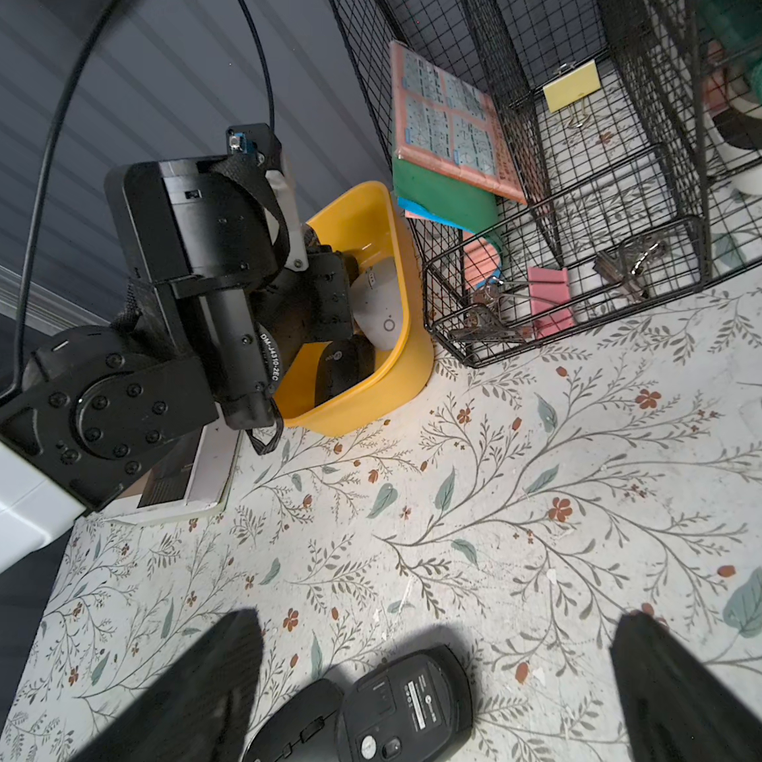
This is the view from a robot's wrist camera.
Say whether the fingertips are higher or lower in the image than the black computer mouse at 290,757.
The fingertips are higher in the image.
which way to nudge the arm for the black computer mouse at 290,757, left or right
Left for the black computer mouse at 290,757.
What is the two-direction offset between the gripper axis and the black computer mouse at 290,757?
Move the gripper 102 mm left and 256 mm down.
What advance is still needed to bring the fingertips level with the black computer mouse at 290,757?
Approx. 98 mm.
